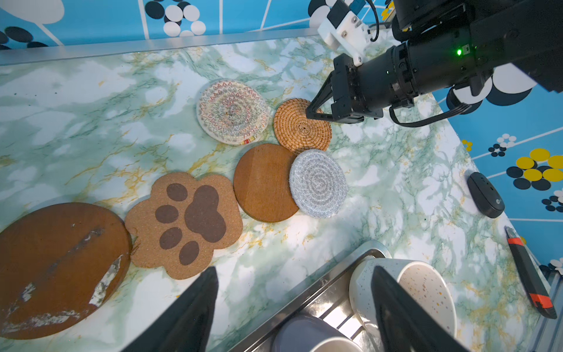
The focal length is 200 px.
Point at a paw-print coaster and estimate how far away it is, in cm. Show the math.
Pixel: (186, 221)
Endpoints: (174, 173), (192, 275)
Span in pixels = √((192 − 174)² + (275 − 173)²) = 104 px
Actual span ≈ 11.8 cm
Distance from the camera = focal length × actual span / span in pixels = 200 × 11.8 / 104 = 22.7 cm
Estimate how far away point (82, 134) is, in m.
0.235
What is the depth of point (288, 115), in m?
0.340
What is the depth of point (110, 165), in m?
0.236
